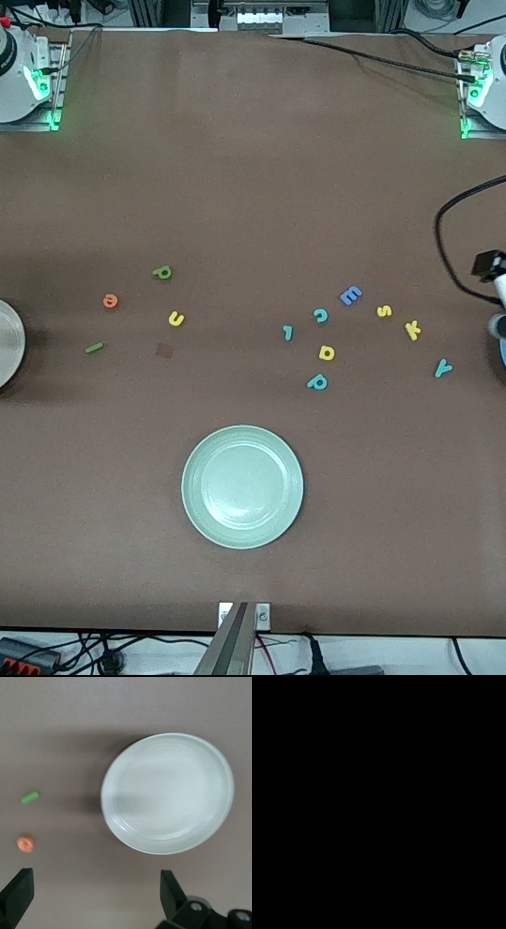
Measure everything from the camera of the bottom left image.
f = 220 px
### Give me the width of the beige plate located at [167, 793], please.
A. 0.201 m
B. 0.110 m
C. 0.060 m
A

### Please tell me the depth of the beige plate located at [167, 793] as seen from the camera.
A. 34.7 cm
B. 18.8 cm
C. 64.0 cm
A

